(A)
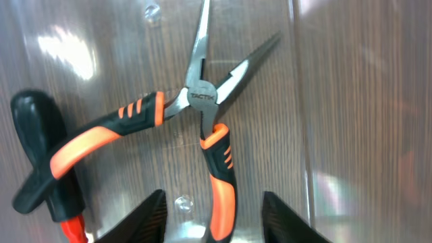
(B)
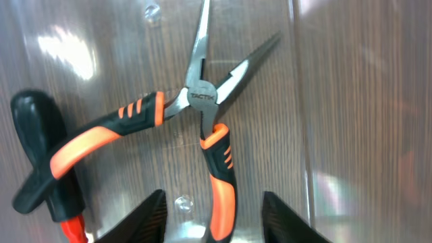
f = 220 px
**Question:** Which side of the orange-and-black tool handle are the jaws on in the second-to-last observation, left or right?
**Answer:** right

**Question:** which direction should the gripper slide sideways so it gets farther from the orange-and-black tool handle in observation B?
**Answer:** right

